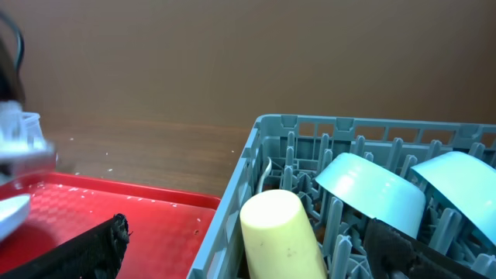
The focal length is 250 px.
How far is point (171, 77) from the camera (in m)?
0.660
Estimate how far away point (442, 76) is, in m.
0.511
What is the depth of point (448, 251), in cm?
26.8
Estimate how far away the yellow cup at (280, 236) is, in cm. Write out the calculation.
Actual size: about 6.2 cm
Edge pixels: (244, 243), (312, 231)
Size in the image = sqrt((312 - 244)^2 + (243 - 231)^2) = 69 px
Depth = focal length * actual size / size in the image = 250 * 6.2 / 69 = 22.5 cm
